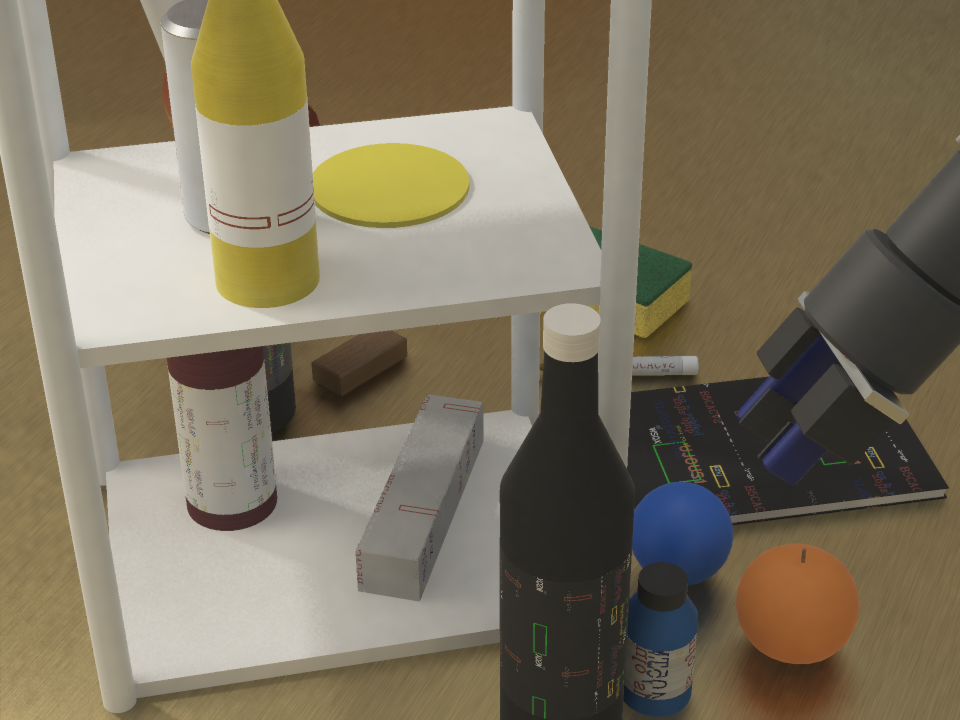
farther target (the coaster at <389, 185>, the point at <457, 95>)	point at <457, 95>
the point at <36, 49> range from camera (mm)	1083
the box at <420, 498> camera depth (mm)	1192
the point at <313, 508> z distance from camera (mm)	1242
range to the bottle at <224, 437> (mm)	1175
